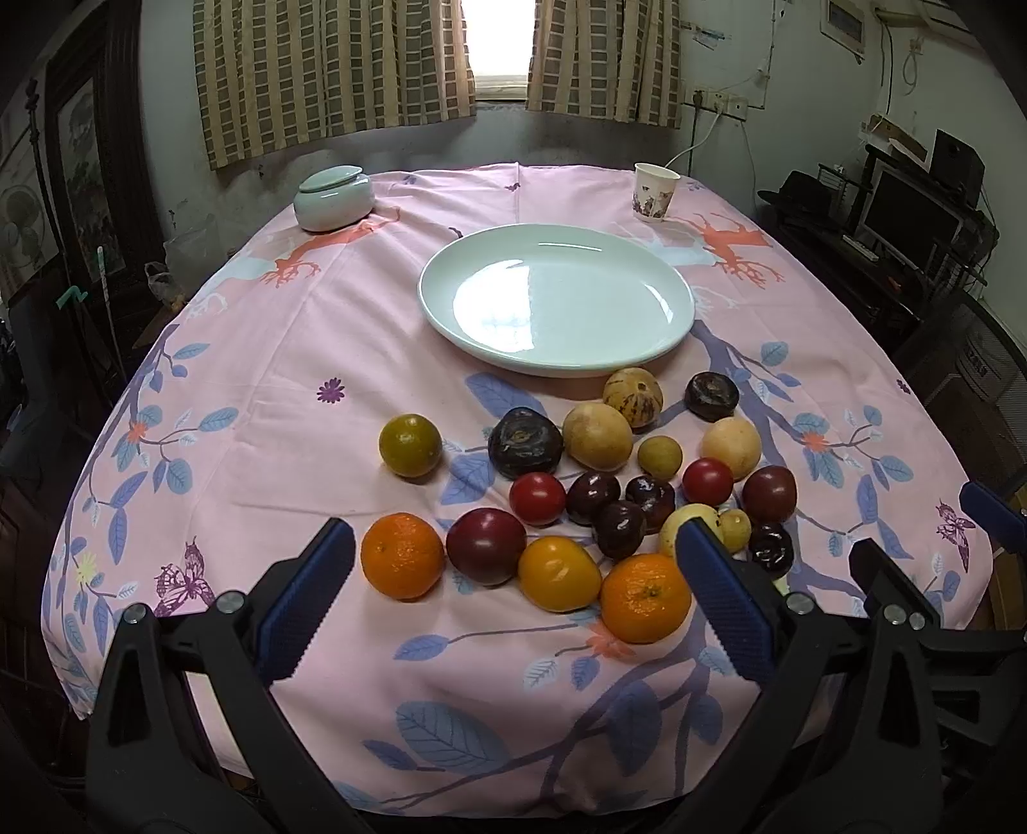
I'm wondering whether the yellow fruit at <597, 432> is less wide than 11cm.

yep

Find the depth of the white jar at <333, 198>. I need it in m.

around 0.499m

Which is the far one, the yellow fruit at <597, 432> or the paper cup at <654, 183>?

the paper cup

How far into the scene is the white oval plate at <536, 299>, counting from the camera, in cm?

around 37.0cm

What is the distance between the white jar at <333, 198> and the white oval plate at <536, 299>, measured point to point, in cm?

around 39.0cm

